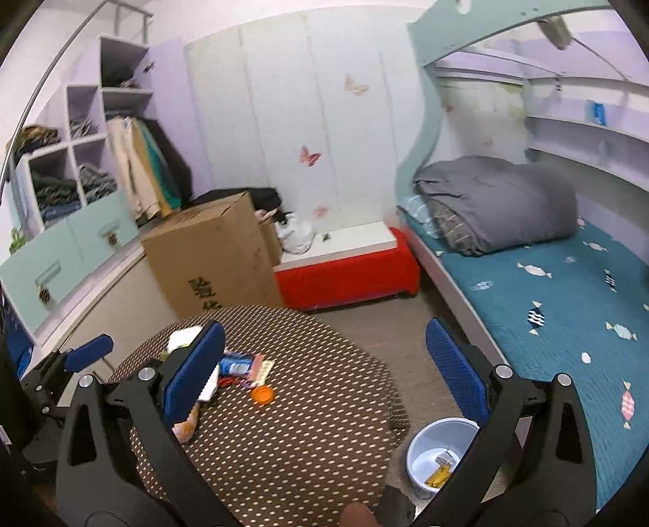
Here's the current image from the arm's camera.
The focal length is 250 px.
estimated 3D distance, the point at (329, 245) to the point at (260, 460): 4 feet
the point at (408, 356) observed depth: 4 feet
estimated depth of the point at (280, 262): 4 feet
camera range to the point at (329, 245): 5 feet
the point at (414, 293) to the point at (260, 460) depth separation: 4 feet
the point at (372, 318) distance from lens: 4 feet
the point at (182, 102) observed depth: 4 feet
